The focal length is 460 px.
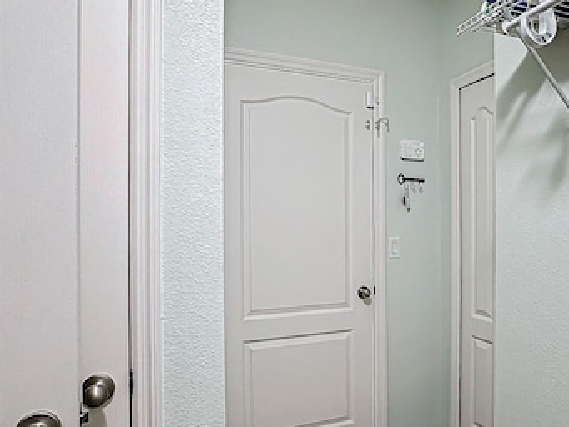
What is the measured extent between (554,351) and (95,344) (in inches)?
47.0

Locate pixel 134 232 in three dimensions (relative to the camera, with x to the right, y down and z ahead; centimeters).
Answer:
(-32, 5, 112)

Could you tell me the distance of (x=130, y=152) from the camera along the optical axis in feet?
3.70

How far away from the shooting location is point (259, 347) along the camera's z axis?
225 cm

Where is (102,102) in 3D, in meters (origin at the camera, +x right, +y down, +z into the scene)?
(-0.38, -0.24, 1.12)

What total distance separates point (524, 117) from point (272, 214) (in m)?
1.26

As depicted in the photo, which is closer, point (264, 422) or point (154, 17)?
point (154, 17)

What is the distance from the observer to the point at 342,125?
2368 mm

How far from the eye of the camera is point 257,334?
2245mm

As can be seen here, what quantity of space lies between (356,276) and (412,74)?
3.78ft

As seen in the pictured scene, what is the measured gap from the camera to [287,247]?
2288 millimetres

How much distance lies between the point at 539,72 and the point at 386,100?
1161mm

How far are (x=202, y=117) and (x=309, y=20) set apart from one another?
142cm

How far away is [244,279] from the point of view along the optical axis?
2.23 m

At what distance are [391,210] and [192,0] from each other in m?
1.54

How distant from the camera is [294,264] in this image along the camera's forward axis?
2298 millimetres

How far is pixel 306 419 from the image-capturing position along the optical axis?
2295mm

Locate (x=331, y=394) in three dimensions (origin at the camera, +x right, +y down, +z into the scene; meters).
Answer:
(0.25, 0.93, 2.33)

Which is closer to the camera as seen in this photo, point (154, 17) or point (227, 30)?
point (154, 17)

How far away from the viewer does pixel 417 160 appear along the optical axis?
8.14 feet

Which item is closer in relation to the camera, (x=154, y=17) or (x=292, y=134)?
(x=154, y=17)
